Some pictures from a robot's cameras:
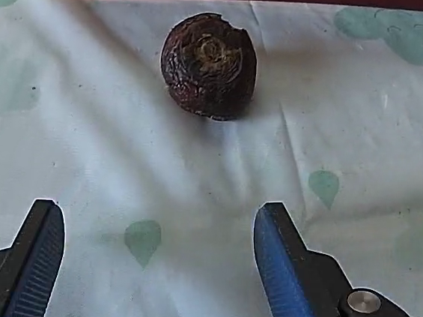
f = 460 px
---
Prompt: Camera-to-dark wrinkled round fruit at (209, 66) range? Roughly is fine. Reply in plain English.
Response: In this image, the depth of the dark wrinkled round fruit at (209, 66) is roughly 6 inches.

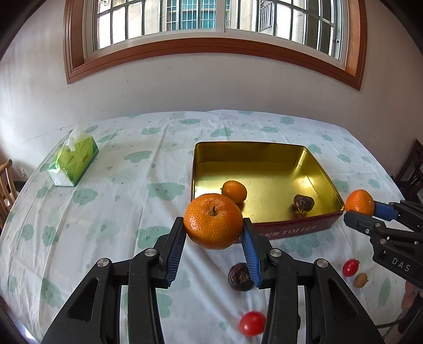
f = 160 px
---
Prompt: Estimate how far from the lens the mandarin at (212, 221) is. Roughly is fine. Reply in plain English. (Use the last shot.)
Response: Relative to the camera, the mandarin at (212, 221) sits at a depth of 4 inches.

